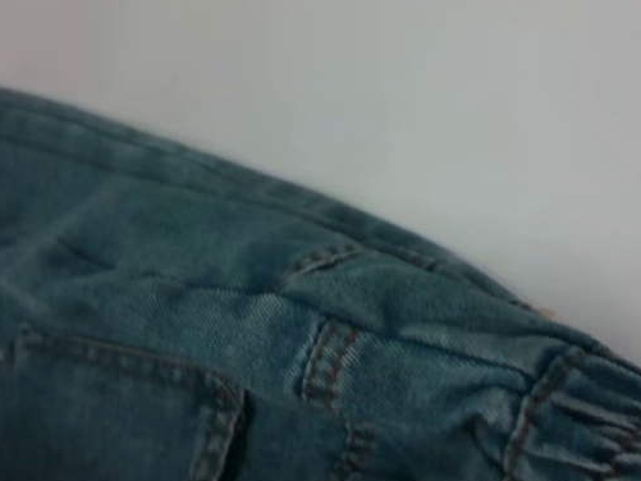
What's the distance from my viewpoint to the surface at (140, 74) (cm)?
34.8
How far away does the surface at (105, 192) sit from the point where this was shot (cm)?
31.5
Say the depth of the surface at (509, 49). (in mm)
295
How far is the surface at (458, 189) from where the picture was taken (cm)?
27.6
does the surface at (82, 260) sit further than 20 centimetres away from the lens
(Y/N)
Y
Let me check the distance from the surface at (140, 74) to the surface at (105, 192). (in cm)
6.4
